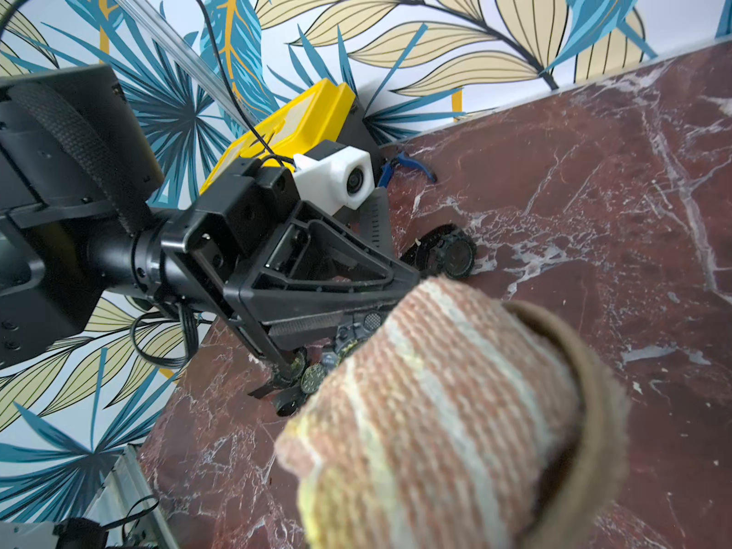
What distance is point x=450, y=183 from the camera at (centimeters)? 46.9 cm
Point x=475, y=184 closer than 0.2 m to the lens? No
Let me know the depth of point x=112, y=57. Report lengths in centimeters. 62.6 cm
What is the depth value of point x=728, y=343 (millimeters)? 211 mm
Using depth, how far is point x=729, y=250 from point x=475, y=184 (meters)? 0.261 m
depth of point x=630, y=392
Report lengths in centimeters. 23.1 cm
